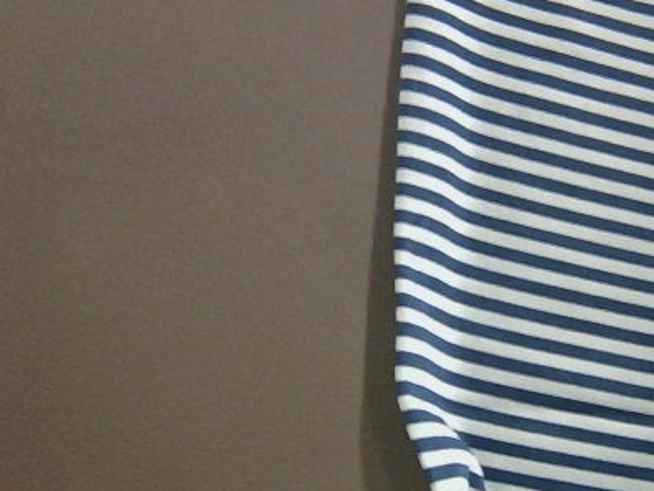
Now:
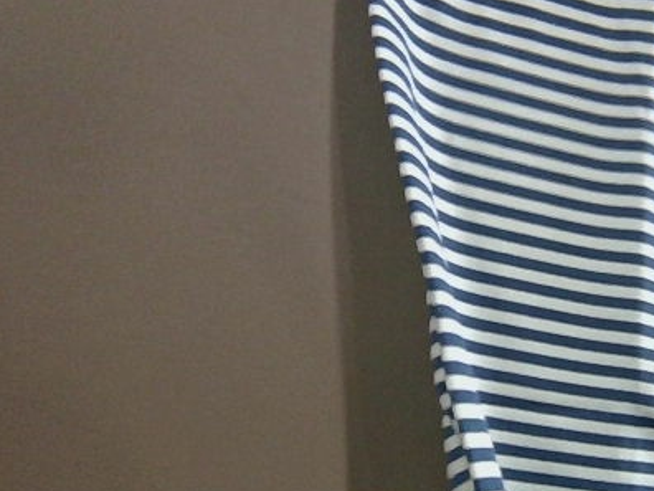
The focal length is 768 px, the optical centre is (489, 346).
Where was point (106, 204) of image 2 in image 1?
[146, 187]
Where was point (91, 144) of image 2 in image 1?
[131, 121]
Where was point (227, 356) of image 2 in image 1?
[278, 357]
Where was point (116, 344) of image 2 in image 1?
[156, 343]
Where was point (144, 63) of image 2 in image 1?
[189, 32]
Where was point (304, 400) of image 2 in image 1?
[363, 408]
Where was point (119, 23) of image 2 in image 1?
out of view
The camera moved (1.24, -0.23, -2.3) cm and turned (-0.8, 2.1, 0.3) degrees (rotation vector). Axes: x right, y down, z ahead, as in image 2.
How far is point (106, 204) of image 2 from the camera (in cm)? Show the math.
Same point in image 1: (146, 187)
Lens distortion: small
With the camera's turn undone = (146, 187) rotated by (0.8, -2.1, -0.3) degrees = (110, 175)
Shift in y = 175 - 204 = -29 px
Pixels from centre = 175 - 346 = -171 px
Depth = (focal length * move down - pixels from centre * move ahead) / shift = (768 * (-0.23) - (-171) * (-2.3)) / (-29) = (-176.64 - 393.3) / (-29) = -569.94 / (-29) = 19.7 cm
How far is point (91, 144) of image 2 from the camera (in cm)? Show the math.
Same point in image 1: (131, 121)
Lens distortion: small
With the camera's turn undone = (131, 121) rotated by (0.8, -2.1, -0.3) degrees = (93, 107)
Shift in y = 107 - 144 = -37 px
Pixels from centre = 107 - 346 = -239 px
Depth = (focal length * move down - pixels from centre * move ahead) / shift = (768 * (-0.23) - (-239) * (-2.3)) / (-37) = (-176.64 - 549.7) / (-37) = -726.34 / (-37) = 19.6 cm
